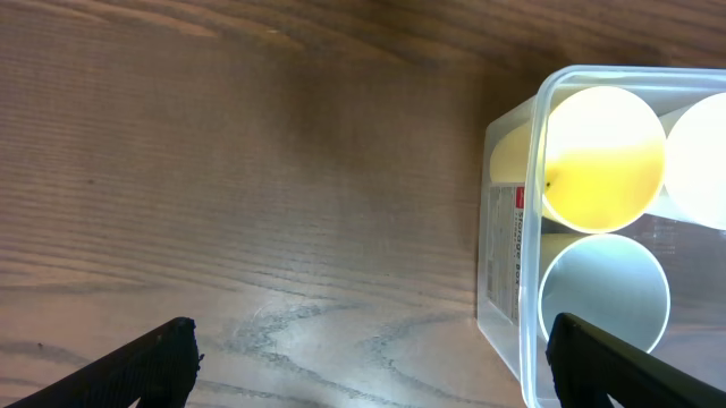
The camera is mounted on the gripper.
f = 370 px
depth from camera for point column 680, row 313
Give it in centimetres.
approximately 30.0 cm
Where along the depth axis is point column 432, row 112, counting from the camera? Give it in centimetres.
approximately 27.7 cm
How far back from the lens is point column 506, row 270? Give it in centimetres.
approximately 23.3 cm
